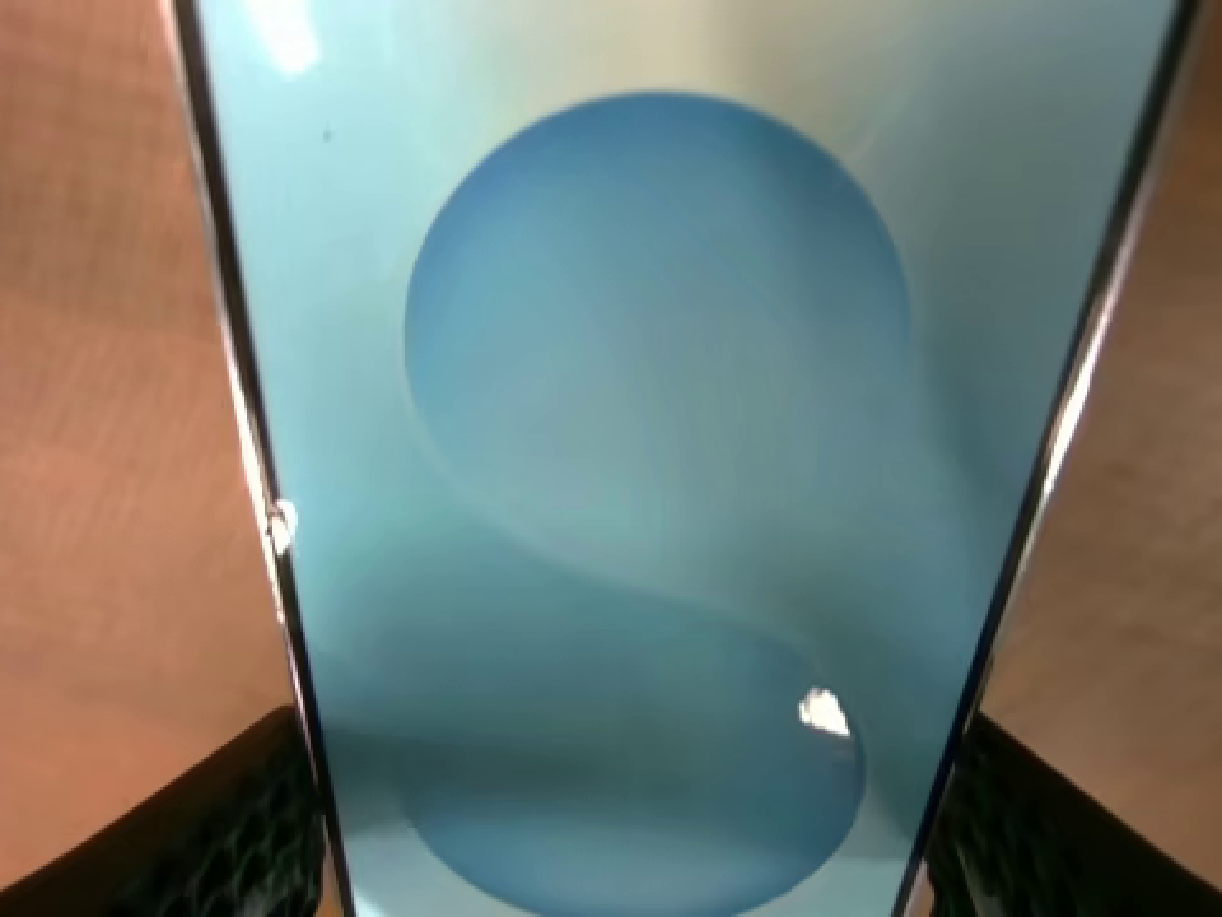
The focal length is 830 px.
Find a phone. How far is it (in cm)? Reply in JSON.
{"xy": [670, 255], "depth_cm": 6.5}
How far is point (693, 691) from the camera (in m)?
0.082
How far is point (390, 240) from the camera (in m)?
0.065
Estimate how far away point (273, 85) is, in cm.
6.1
